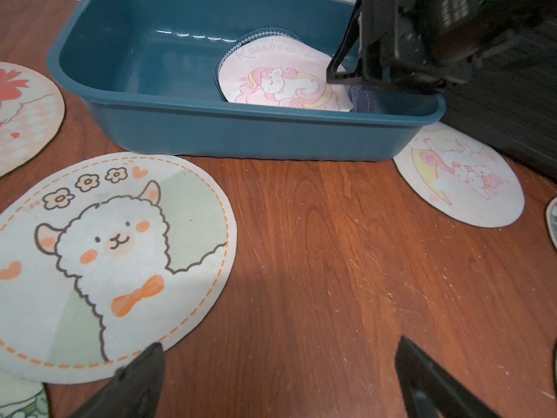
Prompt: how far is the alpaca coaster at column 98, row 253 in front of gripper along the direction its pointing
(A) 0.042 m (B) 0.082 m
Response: B

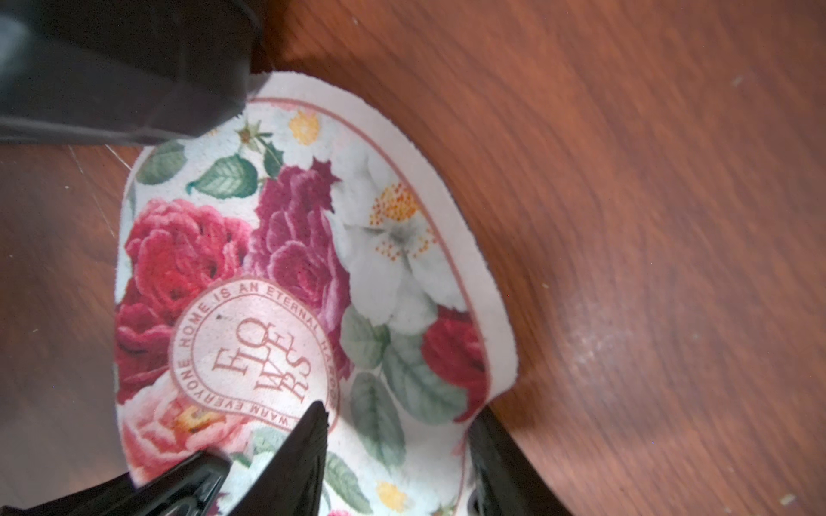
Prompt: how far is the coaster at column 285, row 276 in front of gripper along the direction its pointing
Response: 0.022 m

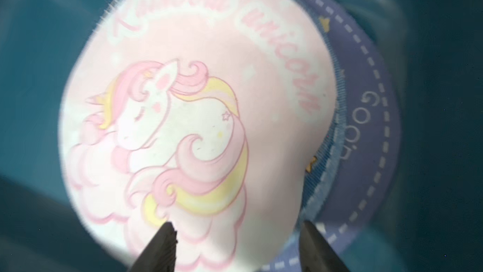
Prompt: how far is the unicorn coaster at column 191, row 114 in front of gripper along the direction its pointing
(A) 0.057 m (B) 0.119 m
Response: A

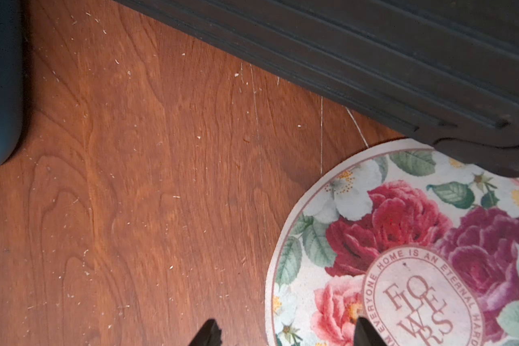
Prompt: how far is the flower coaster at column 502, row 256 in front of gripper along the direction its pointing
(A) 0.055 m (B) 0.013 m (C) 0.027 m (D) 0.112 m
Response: A

